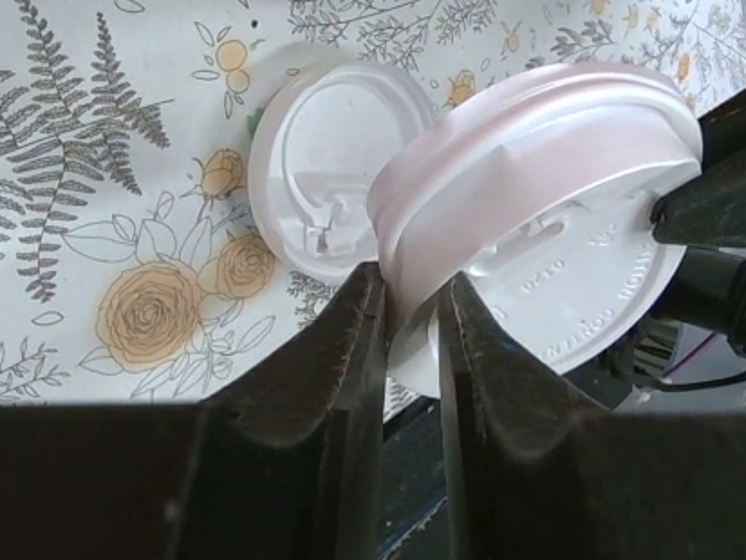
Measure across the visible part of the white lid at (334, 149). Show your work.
Real span ≈ 8.6 cm
Opposite edges: (287, 262), (370, 64)
Apparent span = √((370 − 287)² + (262 − 64)²) = 215 px
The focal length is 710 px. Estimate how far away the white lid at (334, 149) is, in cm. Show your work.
Depth = focal length × real span ÷ apparent span = 710 × 8.6 ÷ 215 = 28.4 cm
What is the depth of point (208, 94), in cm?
25.7
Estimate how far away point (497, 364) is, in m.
0.090
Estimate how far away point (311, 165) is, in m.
0.282
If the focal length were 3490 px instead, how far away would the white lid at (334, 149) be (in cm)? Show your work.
Depth = focal length × real span ÷ apparent span = 3490 × 8.6 ÷ 215 = 139.6 cm
